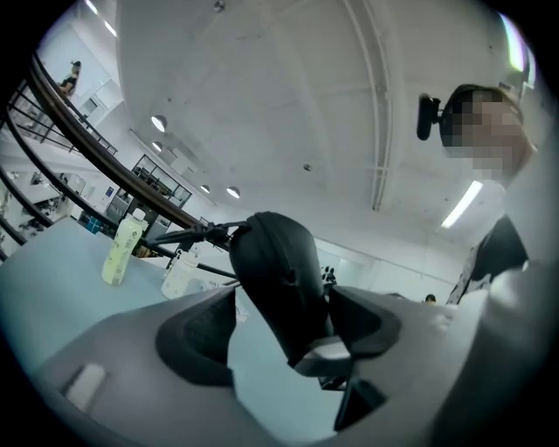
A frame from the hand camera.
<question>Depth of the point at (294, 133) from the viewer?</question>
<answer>approx. 2.698 m</answer>
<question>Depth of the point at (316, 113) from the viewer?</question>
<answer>approx. 2.057 m</answer>
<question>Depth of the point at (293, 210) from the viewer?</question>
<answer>approx. 4.496 m</answer>
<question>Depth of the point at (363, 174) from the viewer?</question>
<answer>approx. 2.669 m</answer>
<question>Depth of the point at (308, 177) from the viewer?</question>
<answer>approx. 3.794 m</answer>
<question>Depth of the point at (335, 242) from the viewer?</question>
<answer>approx. 3.406 m</answer>
